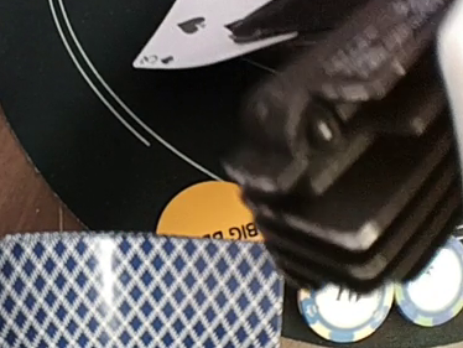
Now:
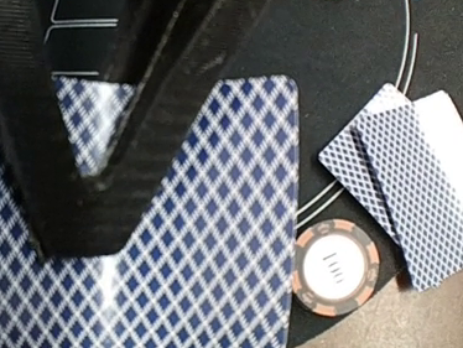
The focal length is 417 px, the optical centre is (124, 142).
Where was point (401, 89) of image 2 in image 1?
out of view
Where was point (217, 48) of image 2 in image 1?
moved
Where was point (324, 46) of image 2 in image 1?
out of view
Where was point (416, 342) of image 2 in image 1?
out of view
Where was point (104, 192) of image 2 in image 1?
moved
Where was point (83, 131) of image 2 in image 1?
out of view
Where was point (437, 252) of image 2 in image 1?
out of view
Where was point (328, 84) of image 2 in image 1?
out of view
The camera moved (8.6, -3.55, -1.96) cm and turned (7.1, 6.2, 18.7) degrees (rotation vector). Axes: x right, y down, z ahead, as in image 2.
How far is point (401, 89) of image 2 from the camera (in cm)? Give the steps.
Same point in image 1: out of view, so can't triangulate
Depth ~ 17.9 cm
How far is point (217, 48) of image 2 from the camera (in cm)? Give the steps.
Same point in image 1: it moved, so can't triangulate
Depth ~ 6.4 cm
